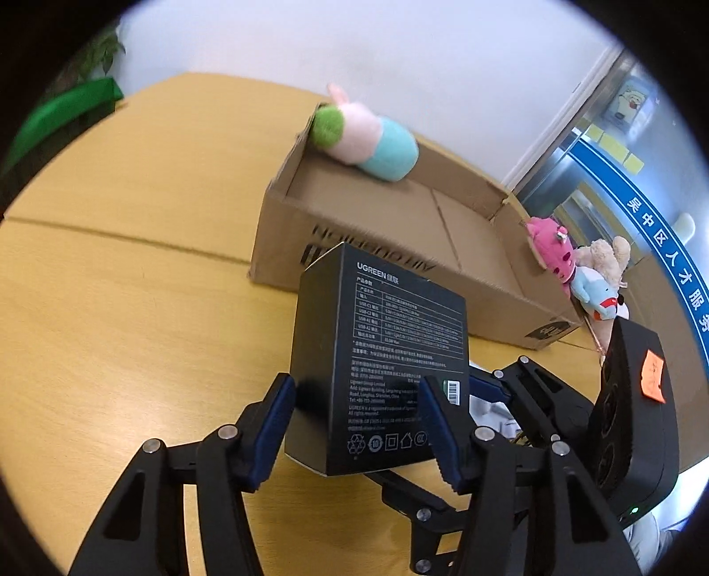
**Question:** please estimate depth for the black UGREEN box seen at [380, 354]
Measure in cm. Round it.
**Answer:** 11 cm

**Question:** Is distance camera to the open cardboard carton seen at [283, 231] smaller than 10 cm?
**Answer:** nope

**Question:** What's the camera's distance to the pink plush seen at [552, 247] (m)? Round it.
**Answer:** 0.51 m

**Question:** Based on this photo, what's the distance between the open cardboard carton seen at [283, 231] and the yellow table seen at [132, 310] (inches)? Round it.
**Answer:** 6 in

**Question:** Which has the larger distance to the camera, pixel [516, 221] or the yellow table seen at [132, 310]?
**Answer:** pixel [516, 221]

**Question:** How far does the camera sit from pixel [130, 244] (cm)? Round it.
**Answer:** 19 cm

